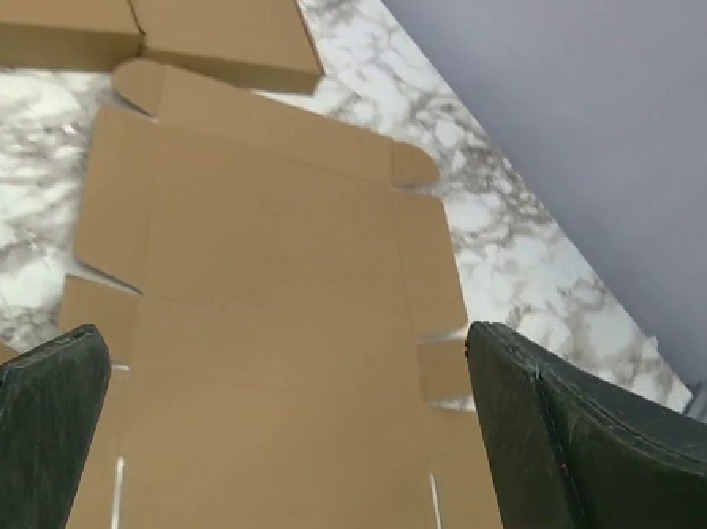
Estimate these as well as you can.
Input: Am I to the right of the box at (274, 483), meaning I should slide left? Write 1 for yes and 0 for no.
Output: 1
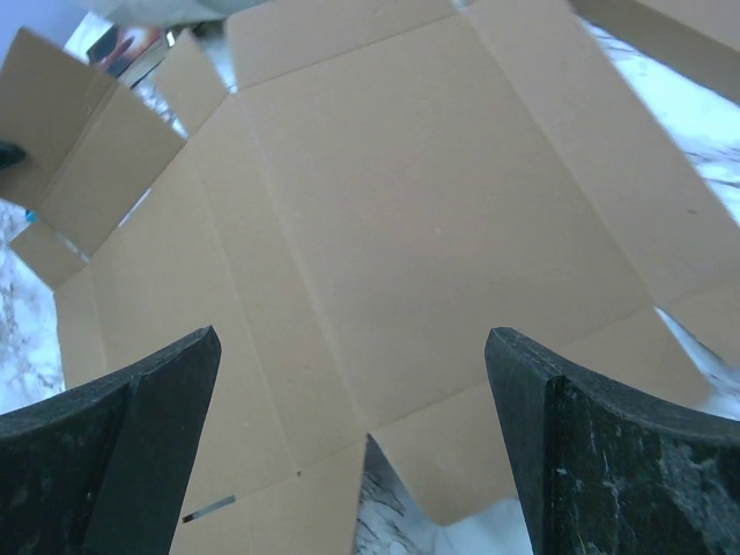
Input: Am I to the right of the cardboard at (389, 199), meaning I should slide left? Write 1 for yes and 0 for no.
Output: 0
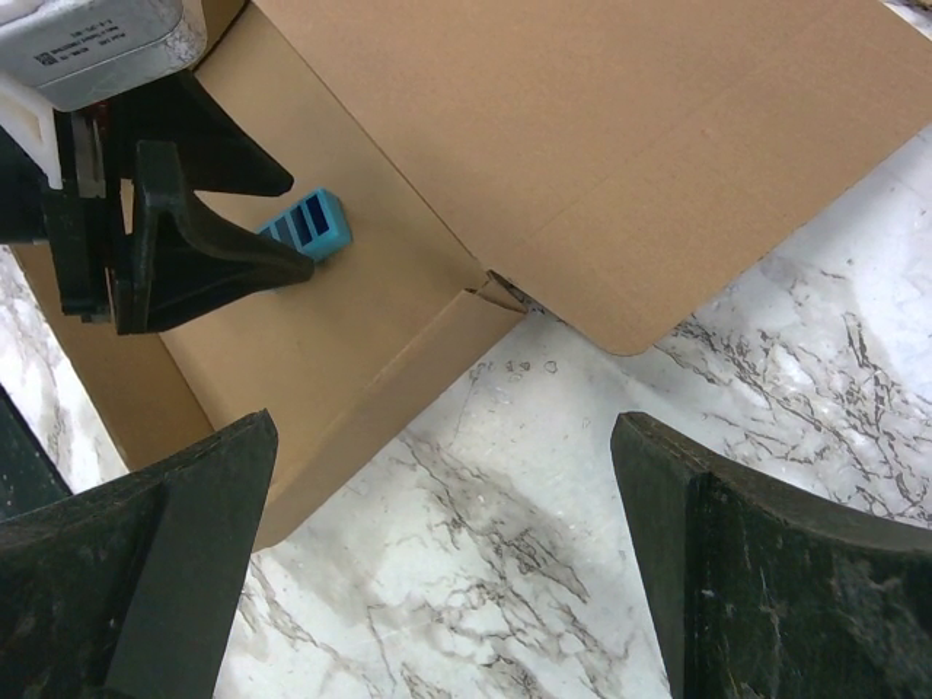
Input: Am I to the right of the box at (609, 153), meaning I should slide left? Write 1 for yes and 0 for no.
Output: 0
